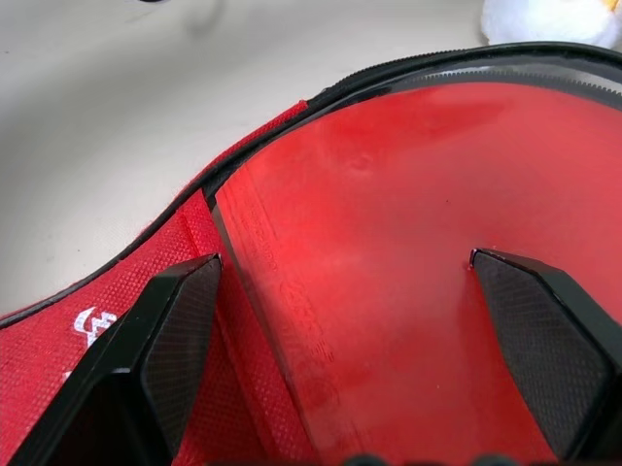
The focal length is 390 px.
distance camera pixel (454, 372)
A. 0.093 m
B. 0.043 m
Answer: A
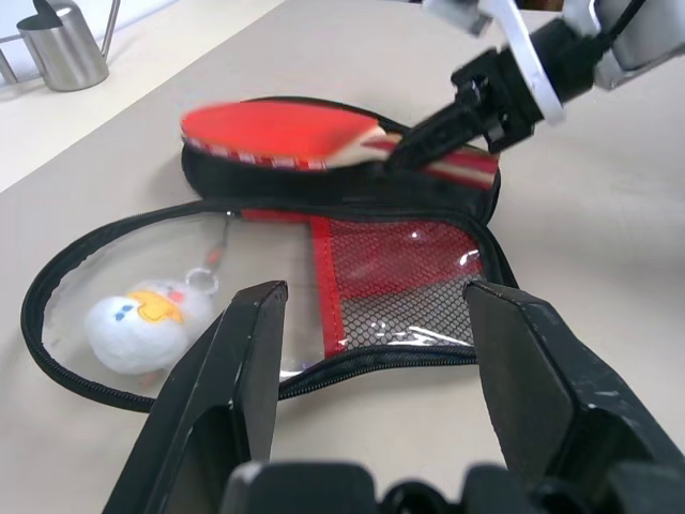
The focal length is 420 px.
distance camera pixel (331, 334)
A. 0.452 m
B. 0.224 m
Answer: B
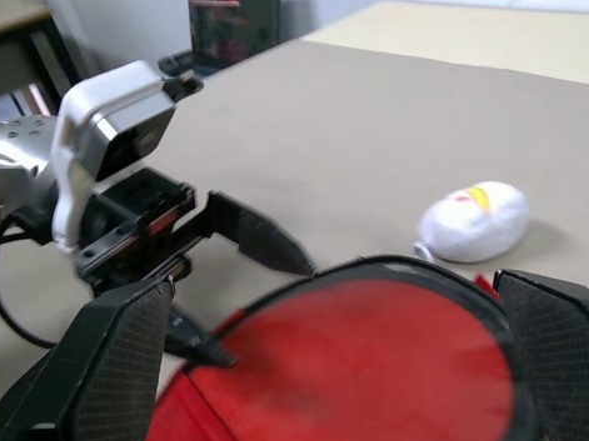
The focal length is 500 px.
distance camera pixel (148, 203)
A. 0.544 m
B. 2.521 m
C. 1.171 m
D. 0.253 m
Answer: D
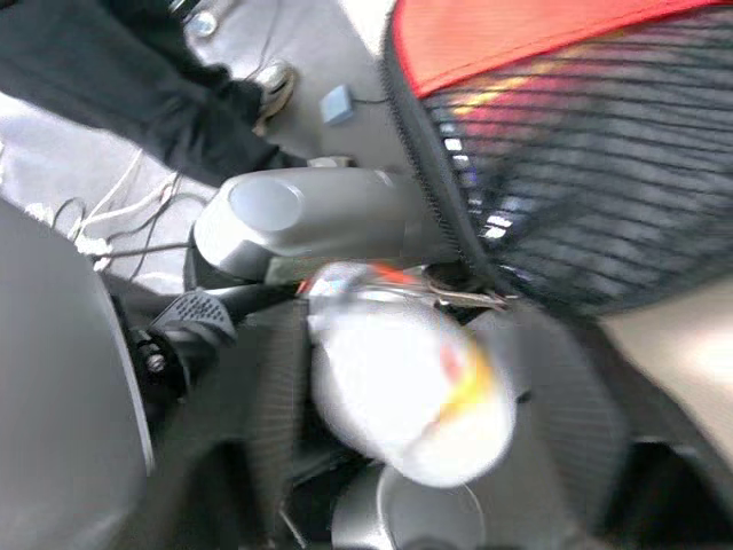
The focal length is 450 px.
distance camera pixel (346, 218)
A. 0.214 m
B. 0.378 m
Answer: B
